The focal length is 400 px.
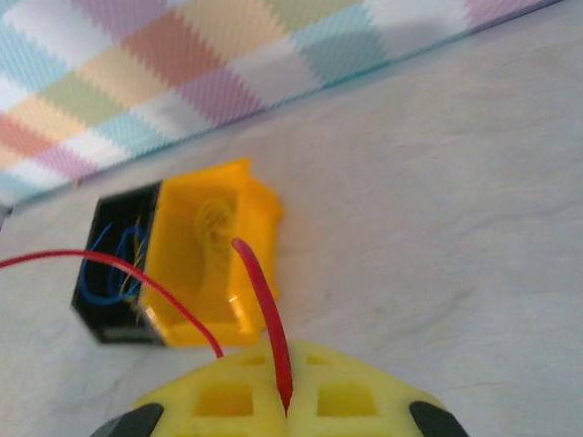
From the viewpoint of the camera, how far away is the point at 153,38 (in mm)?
441

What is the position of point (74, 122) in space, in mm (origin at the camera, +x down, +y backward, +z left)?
(-145, -581, 328)

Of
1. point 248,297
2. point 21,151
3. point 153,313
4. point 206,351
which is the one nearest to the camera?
point 248,297

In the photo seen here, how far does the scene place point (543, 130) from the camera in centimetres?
34.0

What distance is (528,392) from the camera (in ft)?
0.93

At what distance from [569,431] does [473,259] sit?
0.13 metres

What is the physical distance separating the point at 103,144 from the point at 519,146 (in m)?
0.58

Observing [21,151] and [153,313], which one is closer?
[153,313]

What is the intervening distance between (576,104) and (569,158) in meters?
0.05

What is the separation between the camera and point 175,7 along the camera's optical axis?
15.89 inches

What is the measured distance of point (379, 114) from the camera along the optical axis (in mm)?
432

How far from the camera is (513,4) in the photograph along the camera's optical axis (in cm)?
39.8

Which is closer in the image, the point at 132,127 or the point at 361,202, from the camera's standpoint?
the point at 361,202

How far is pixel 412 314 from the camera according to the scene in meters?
0.34

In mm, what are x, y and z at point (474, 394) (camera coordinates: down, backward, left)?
(131, -298, -136)

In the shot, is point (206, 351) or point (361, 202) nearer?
point (361, 202)

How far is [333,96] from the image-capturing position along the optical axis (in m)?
0.48

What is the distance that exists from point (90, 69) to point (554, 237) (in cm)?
52.8

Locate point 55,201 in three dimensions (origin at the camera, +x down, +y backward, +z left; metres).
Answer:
(-0.031, -0.725, 0.443)

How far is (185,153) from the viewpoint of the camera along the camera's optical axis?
58.3 centimetres

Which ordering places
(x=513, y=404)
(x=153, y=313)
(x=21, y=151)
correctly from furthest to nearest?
(x=21, y=151)
(x=153, y=313)
(x=513, y=404)

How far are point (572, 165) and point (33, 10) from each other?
1.766 ft

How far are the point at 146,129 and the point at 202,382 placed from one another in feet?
1.92
